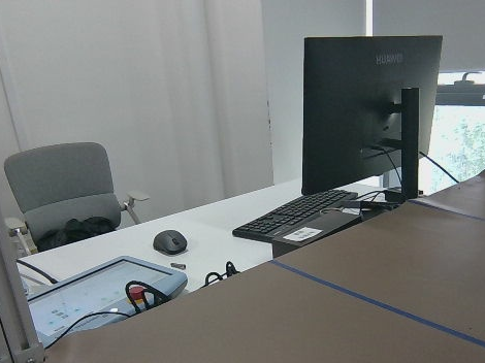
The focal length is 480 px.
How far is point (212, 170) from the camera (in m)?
2.676
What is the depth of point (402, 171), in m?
1.129
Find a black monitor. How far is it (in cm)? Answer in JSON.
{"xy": [369, 85], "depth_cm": 105.4}
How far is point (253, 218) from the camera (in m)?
1.340
